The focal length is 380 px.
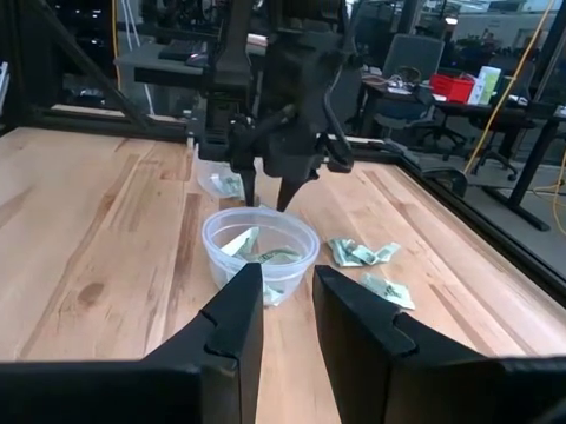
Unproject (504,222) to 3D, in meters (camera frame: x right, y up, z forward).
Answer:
(1.515, -0.069, 2.747)

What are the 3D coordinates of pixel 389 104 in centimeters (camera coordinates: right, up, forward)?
(72.3, 73.8, 268.5)

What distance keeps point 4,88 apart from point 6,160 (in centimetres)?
18.2

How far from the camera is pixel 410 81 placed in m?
2.574

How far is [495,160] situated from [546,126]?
2.986ft

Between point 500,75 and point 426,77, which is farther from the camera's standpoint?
point 426,77

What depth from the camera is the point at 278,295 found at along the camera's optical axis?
0.336 metres

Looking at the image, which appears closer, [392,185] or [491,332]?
[491,332]

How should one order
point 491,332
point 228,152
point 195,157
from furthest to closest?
point 195,157 > point 228,152 > point 491,332

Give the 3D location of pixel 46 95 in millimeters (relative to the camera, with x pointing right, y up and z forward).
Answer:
(-466, 229, 718)

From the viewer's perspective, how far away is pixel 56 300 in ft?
0.998

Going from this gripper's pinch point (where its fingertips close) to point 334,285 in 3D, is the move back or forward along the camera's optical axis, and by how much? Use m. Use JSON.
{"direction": "back", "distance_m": 0.018}

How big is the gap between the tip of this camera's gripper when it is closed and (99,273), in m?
0.295

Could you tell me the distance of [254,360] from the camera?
0.081m

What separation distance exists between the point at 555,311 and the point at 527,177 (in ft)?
9.432

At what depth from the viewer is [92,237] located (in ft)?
1.297

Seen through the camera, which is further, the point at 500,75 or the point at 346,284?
the point at 500,75

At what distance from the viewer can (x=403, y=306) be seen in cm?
37.7

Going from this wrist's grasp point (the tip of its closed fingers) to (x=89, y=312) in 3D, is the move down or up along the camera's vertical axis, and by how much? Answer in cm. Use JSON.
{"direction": "down", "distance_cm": 6.3}

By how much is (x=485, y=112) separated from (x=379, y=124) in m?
0.643

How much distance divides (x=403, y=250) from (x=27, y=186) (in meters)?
0.486

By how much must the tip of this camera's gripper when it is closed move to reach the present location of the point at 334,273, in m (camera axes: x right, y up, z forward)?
(0.011, 0.003, -0.008)

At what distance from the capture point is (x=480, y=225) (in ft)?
1.888

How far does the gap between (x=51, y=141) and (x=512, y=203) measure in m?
3.103

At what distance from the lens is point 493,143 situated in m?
3.567

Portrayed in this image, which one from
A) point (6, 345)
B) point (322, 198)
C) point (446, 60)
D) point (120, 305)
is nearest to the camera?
point (6, 345)

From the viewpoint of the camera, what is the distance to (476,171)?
11.453ft
